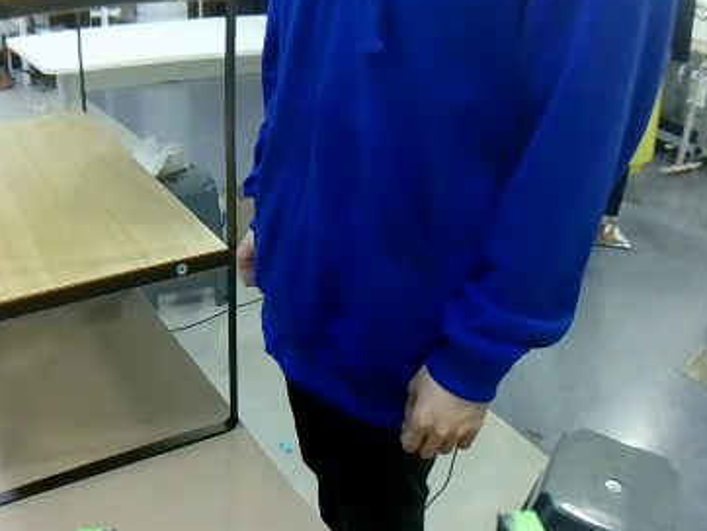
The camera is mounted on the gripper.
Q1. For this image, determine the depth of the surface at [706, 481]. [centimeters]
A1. 164.7 cm

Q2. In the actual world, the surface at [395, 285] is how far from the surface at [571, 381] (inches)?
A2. 60.4 in

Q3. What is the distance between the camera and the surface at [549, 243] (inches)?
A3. 21.4 in

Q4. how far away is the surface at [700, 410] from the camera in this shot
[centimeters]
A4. 191.6 cm

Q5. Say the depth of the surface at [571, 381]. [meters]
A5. 2.015 m

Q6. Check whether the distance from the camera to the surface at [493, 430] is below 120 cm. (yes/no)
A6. no

